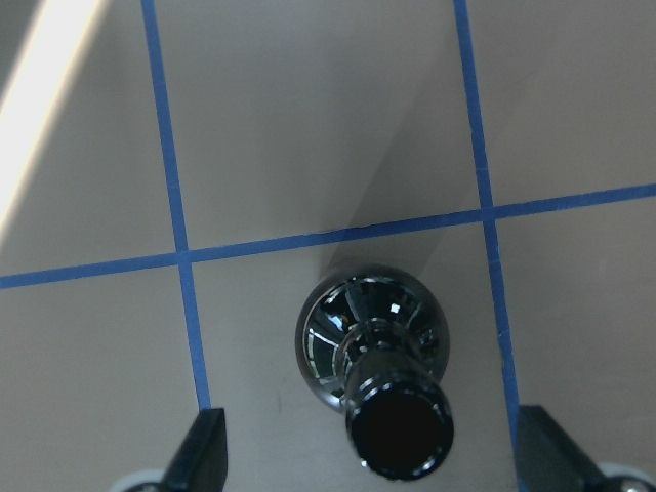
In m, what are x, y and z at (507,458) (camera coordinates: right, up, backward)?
(0.138, -0.168, -0.373)

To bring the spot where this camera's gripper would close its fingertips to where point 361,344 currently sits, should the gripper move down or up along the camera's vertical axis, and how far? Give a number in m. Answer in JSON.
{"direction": "up", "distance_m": 0.020}

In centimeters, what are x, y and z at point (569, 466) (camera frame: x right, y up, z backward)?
(5.7, -5.3, -11.3)

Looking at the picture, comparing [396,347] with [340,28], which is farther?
[340,28]

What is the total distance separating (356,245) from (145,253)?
16.7cm

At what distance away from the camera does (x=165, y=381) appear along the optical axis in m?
0.376

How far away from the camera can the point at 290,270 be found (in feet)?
1.225

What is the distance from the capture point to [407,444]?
124 millimetres

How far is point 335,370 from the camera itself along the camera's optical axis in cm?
20.5

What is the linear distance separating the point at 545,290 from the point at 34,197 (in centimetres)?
41.0

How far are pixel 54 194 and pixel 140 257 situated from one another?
8.5cm

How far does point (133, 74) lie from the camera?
0.372 metres

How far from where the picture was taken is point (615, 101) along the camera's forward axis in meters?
0.367

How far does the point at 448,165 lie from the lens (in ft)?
1.213

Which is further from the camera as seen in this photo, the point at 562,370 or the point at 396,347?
the point at 562,370

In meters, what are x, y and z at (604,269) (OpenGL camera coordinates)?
(0.212, -0.019, -0.370)

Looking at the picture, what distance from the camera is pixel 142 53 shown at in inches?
14.63

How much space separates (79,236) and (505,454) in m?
0.378

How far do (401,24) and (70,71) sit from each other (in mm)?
263

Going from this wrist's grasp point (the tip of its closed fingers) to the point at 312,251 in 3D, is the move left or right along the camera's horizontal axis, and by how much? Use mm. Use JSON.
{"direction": "left", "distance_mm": 28}

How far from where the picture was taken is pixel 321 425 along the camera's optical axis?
0.375 m

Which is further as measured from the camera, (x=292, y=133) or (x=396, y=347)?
(x=292, y=133)

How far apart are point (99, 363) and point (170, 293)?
0.261ft

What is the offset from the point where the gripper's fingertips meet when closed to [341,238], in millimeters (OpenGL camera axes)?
(-4, 64, -212)

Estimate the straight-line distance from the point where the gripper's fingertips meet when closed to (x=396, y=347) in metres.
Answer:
0.026
